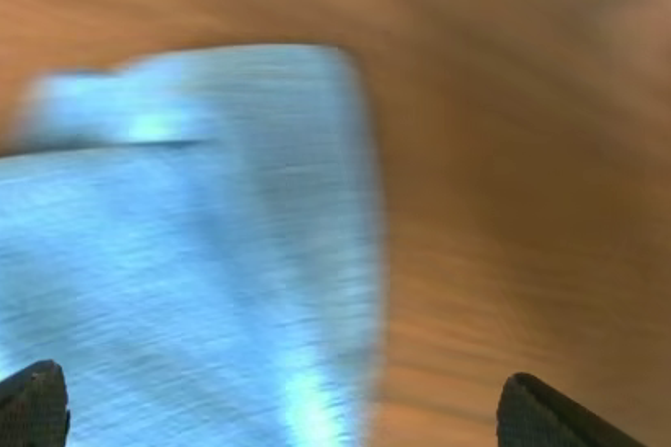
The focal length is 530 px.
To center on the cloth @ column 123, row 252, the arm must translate left.
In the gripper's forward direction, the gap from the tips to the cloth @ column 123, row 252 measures 12 centimetres.
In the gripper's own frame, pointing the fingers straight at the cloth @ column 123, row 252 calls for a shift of 7 centimetres left and 3 centimetres down.
